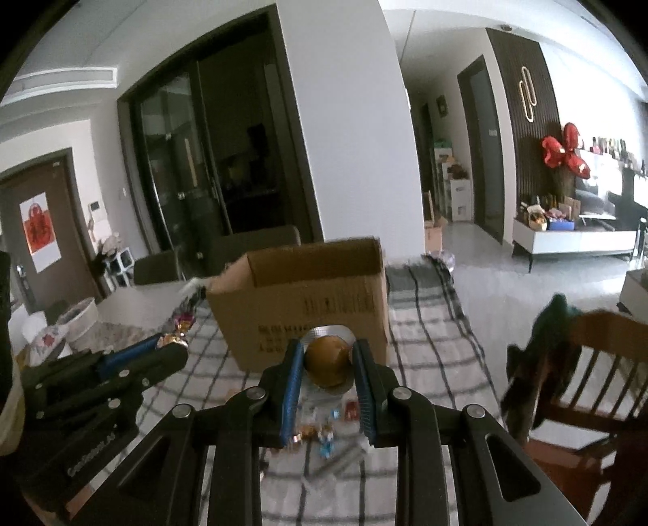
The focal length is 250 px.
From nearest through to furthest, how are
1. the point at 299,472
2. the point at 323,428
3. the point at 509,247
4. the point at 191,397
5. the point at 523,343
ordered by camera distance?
the point at 299,472
the point at 323,428
the point at 191,397
the point at 523,343
the point at 509,247

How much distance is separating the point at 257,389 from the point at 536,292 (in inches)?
81.87

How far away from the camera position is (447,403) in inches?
9.94

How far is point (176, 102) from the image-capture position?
125.4cm

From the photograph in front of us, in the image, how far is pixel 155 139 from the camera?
55.19 inches

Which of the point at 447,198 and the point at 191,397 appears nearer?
the point at 191,397

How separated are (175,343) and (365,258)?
0.316 meters

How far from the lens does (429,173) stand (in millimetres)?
3609

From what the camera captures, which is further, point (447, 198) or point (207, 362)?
point (447, 198)

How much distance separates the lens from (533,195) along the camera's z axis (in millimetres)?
1662

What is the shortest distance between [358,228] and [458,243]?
1629 mm

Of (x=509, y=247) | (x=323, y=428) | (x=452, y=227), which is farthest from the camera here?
(x=452, y=227)

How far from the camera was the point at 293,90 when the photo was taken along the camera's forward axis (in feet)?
3.545

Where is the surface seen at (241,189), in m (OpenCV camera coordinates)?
(-0.593, -0.610, 1.575)

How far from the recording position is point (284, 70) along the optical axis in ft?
3.351

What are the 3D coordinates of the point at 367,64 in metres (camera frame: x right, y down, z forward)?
(0.210, -1.141, 0.958)

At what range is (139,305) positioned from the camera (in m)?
0.720

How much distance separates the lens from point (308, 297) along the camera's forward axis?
0.911ft

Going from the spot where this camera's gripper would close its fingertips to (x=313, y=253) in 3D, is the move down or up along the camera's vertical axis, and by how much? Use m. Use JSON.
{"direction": "up", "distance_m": 0.077}

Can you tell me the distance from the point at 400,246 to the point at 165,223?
1825 millimetres

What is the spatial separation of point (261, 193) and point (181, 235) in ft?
2.653

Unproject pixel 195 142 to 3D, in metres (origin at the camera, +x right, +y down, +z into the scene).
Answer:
(-0.946, -0.969, 1.399)

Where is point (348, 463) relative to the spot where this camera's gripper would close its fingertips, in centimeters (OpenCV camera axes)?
(2.0, 15.3, 7.5)

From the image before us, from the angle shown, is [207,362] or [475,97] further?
[475,97]

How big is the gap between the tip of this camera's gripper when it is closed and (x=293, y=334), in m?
0.187

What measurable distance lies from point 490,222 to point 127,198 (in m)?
3.902

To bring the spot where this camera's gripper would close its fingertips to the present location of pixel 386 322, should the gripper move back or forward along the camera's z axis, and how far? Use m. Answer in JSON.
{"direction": "forward", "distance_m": 0.159}
